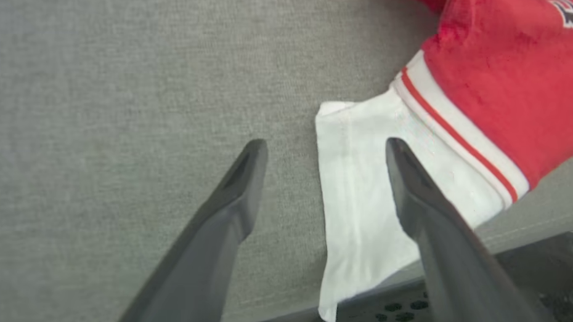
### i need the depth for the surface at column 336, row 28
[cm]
approx. 15.0 centimeters

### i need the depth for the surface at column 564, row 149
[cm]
approx. 14.8 centimeters

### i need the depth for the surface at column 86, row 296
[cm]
approx. 14.8 centimeters

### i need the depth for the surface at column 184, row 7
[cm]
approx. 14.2 centimeters

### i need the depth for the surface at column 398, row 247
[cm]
approx. 15.7 centimeters

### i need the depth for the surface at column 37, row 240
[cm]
approx. 14.2 centimeters

